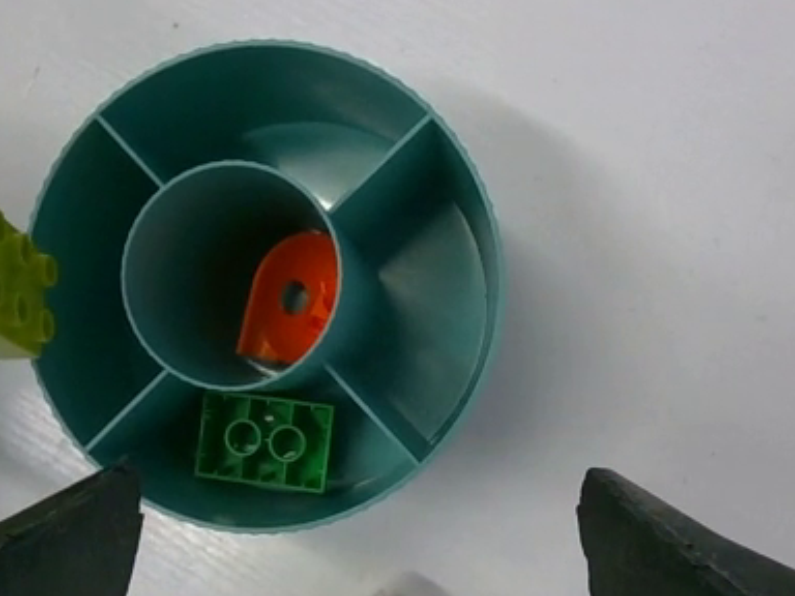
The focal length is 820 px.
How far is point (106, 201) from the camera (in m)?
0.281
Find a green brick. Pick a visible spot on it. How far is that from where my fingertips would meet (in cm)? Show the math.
Where the fingertips would meet: at (356, 486), depth ≈ 14.9 cm
Green brick: at (266, 441), depth ≈ 29.4 cm
Ahead = object depth − fingertip depth = 29.4 − 14.9 = 14.5 cm
Right of the fingertips ≈ -3.7 cm
Down from the fingertips ≈ 0.2 cm
Total distance = √(ahead² + right² + down²) = √(14.5² + (-3.7)² + 0.2²) = 15.0 cm
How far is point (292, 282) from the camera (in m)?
0.298
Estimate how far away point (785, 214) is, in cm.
32.0
